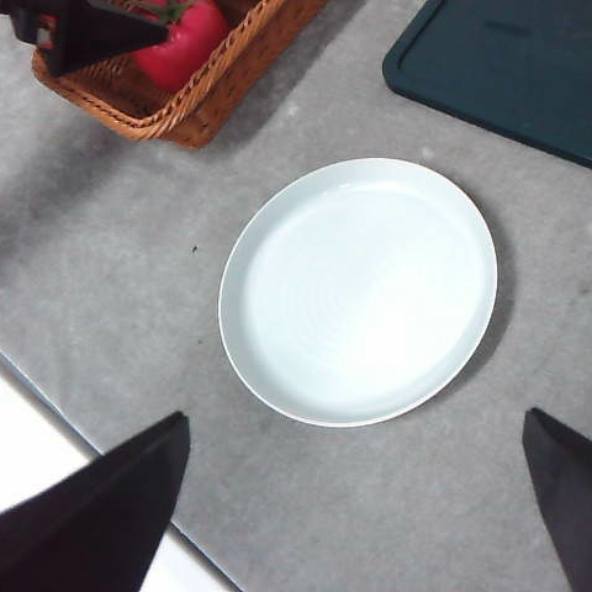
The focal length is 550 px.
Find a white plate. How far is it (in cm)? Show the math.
Location: (359, 286)
Edge pixels: (255, 394), (460, 190)
Span in the image = √((460 − 255)² + (394 − 190)²) = 289 px
Actual span ≈ 18.5 cm
Depth = focal length × actual span ÷ span in the image = 550 × 18.5 ÷ 289 = 35.2 cm
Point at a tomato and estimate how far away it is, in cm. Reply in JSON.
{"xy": [196, 24], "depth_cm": 44.3}
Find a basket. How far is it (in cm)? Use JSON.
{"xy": [196, 116], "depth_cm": 43.4}
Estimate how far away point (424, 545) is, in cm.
30.4
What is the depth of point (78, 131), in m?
0.521
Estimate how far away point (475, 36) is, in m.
0.421
